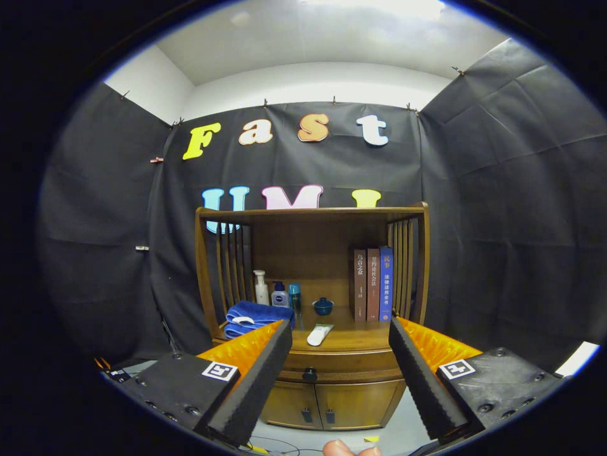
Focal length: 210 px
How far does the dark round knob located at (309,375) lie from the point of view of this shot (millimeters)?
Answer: 385
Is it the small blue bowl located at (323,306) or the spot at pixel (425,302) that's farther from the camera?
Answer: small blue bowl located at (323,306)
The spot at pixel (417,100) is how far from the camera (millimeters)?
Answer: 1171
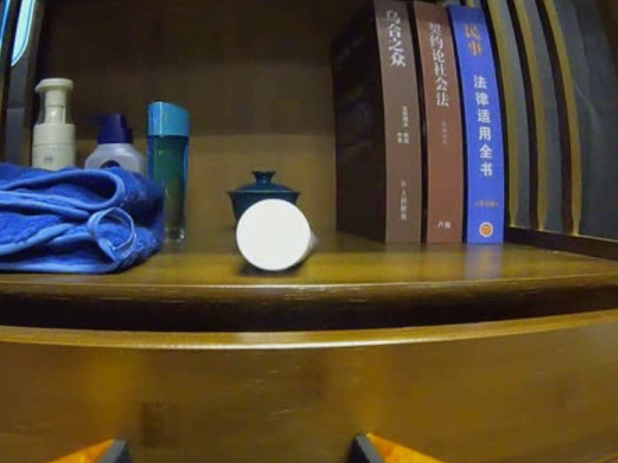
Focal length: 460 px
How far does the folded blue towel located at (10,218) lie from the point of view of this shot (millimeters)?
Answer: 204
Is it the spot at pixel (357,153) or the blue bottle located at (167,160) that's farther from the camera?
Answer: spot at pixel (357,153)
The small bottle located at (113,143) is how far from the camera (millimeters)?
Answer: 413
